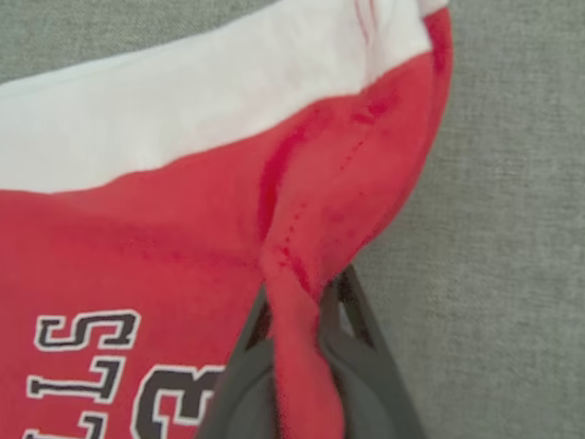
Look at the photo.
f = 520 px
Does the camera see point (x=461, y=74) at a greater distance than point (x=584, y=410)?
yep
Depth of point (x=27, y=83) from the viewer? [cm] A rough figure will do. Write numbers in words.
sixteen centimetres
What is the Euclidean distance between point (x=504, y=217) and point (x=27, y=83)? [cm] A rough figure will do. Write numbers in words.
fourteen centimetres
